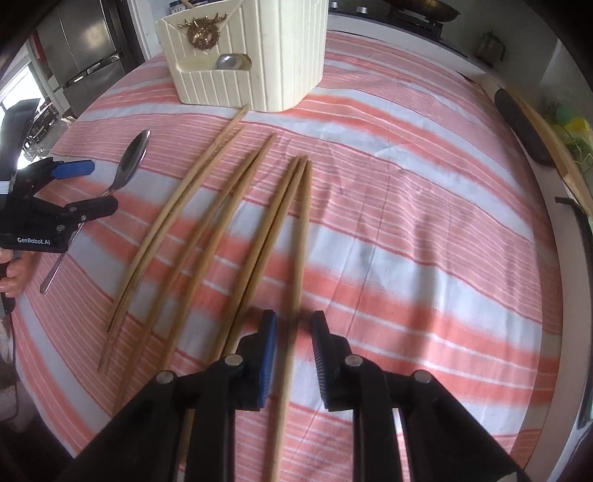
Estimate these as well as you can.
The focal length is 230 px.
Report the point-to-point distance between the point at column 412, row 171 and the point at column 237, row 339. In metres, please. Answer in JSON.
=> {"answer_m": 0.184}
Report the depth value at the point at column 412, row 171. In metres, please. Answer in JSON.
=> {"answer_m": 0.165}
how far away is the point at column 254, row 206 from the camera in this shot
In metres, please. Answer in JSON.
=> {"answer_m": 0.151}
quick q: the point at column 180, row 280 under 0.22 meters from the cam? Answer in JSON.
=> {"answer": true}
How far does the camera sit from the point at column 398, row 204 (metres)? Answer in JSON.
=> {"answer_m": 0.152}
